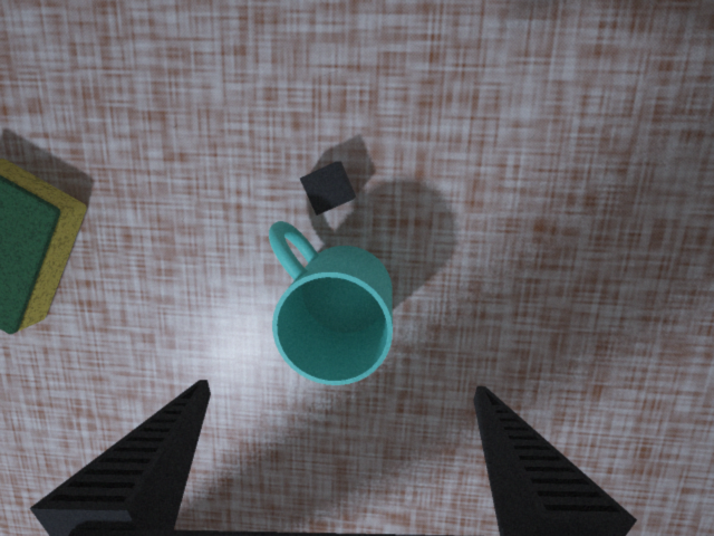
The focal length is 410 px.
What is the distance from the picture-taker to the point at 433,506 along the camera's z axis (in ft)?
1.214

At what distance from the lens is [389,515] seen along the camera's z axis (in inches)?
14.81

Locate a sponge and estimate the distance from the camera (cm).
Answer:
(32,245), 30.1 cm

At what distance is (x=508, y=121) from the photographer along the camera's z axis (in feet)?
0.933

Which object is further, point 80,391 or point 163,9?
point 80,391

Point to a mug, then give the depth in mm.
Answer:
(331, 309), 326 mm

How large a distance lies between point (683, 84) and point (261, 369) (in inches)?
14.57

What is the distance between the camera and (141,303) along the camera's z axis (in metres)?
0.342

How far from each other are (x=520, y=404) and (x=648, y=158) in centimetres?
20.7

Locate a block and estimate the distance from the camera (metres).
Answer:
(328, 188), 0.278 metres

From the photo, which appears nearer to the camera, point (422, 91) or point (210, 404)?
point (422, 91)

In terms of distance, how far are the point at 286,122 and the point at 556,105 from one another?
0.188 meters

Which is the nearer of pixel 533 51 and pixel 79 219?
pixel 533 51

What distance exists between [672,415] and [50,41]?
0.553m

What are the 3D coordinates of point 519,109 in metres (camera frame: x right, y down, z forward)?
(0.112, -0.109, 0.282)

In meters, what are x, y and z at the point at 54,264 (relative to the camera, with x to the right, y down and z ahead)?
(-0.239, -0.003, 0.323)

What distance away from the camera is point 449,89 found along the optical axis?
0.282 m

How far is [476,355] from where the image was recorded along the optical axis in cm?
33.0

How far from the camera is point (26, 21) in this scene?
11.55 inches

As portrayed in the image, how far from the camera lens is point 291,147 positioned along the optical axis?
0.301 m
